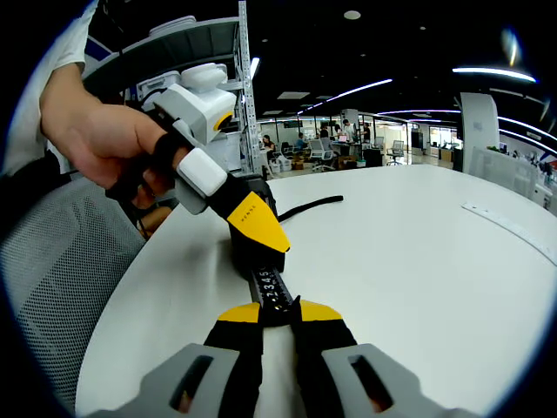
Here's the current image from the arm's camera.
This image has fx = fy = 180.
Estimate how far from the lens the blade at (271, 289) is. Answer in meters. 0.125
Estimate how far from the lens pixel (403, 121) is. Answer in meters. 4.770
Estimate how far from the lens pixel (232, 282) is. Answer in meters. 0.159
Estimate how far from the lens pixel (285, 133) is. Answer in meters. 5.454
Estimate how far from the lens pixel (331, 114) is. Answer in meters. 5.253
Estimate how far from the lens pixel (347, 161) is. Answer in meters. 4.067
